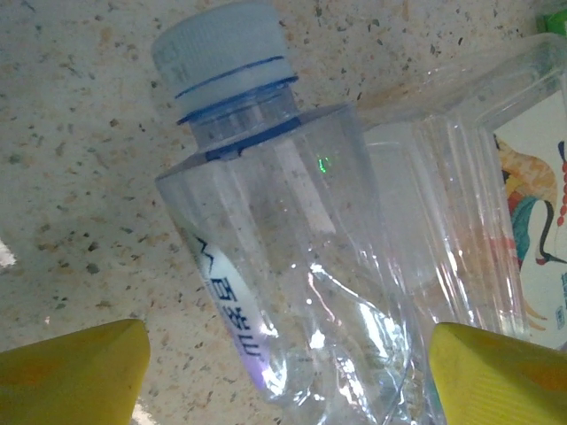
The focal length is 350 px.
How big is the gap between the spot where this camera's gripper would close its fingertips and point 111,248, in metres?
0.063

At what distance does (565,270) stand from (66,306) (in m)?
0.153

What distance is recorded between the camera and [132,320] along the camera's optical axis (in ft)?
0.284

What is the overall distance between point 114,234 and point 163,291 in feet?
0.083

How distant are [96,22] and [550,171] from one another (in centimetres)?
13.3

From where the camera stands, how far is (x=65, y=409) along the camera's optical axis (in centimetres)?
6.1

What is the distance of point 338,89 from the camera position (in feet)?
0.426

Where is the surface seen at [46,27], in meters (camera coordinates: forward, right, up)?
(0.095, -0.066, 0.052)

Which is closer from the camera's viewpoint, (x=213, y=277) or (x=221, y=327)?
(x=213, y=277)

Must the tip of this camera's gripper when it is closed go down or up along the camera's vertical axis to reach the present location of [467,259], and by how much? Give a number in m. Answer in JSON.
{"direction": "up", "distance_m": 0.021}

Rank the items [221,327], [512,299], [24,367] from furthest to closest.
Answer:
[221,327] → [512,299] → [24,367]

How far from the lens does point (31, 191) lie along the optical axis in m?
0.100

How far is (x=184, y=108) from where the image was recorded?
0.263ft

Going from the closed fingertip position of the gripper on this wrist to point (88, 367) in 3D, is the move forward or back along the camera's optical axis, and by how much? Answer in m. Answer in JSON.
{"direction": "back", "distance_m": 0.026}

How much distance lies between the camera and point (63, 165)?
0.102 meters

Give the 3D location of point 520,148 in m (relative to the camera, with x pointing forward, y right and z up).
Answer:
(0.085, 0.059, 0.016)

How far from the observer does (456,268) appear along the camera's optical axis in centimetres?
9.5

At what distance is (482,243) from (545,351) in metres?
0.028

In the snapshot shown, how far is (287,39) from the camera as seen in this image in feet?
0.393

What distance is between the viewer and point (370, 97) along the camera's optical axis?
13.5cm

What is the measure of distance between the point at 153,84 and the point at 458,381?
0.117 metres

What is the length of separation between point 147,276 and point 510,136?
0.373ft

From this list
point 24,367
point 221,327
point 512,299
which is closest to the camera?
point 24,367

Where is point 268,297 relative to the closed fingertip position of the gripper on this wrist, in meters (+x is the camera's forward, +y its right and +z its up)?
(-0.013, -0.005, 0.014)

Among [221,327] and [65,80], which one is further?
[221,327]

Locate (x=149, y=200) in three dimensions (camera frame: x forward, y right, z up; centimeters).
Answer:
(11.2, -4.4, 0.4)

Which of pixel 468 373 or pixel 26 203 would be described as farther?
pixel 26 203
